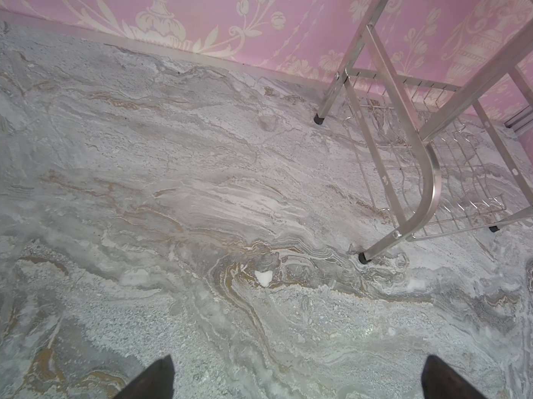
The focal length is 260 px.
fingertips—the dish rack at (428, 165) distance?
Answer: It's 221 mm.
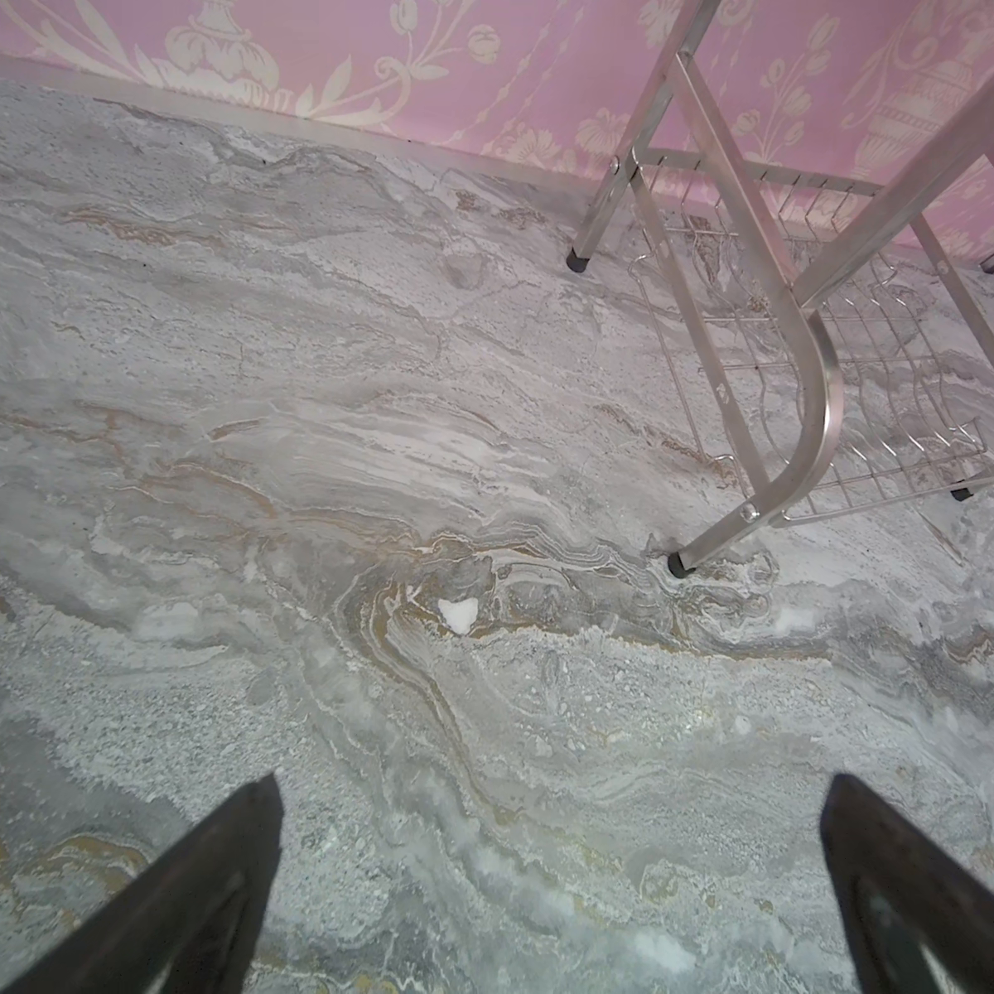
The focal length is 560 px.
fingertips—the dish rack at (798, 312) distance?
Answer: It's 225 mm.
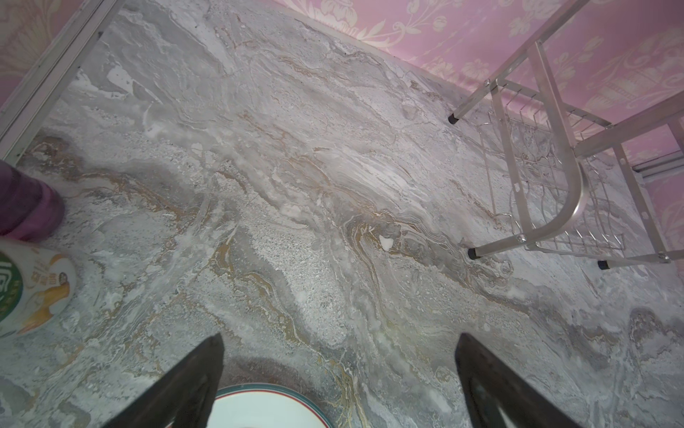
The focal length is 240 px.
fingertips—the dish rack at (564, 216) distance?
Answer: It's 282 mm.
